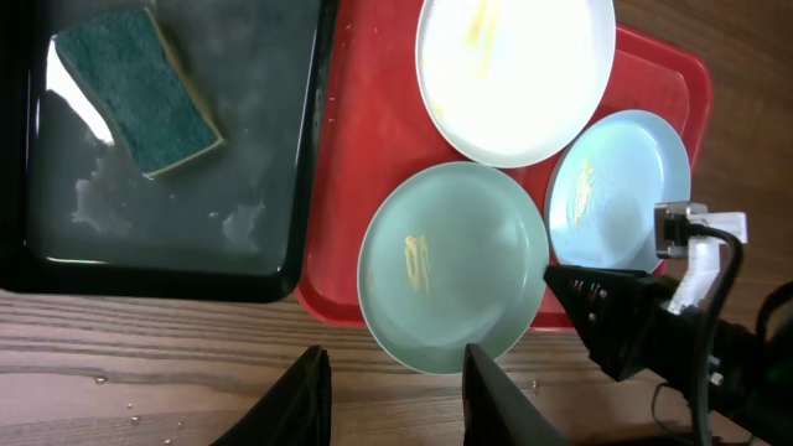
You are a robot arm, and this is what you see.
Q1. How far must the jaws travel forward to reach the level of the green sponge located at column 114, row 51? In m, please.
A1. 0.187 m from the fingertips.

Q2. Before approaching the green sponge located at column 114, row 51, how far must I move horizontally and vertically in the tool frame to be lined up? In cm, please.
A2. Move the gripper 16.8 cm to the left and 6.0 cm up.

